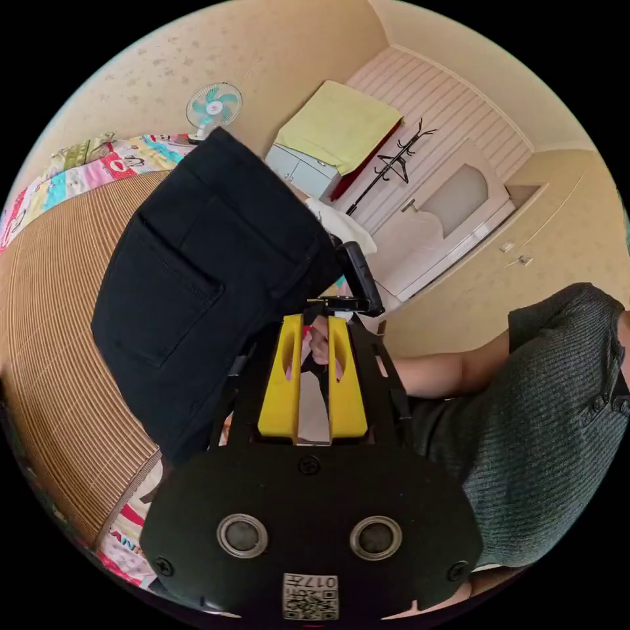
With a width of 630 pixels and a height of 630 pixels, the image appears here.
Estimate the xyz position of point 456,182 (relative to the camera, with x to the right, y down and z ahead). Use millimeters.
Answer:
(1645, -1646, 1430)

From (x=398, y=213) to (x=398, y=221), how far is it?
10.6 cm

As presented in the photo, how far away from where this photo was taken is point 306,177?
178.0 centimetres

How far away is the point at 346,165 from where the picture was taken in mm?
1606

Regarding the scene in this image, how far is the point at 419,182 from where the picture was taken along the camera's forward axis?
1640 millimetres

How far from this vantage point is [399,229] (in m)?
2.119

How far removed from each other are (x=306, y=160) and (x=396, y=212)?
4.213 ft

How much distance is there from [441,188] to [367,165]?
94.1 cm

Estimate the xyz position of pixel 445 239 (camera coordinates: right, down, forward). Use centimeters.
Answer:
(168.4, -107.3, 194.4)

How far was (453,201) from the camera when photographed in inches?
62.52

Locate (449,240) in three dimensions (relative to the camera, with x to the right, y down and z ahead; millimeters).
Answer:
(1728, -1066, 1929)

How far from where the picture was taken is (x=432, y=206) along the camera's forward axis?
1.757 metres

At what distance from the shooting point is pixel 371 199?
2.005m

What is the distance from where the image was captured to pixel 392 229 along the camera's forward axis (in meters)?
2.156

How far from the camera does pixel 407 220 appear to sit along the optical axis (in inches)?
79.06
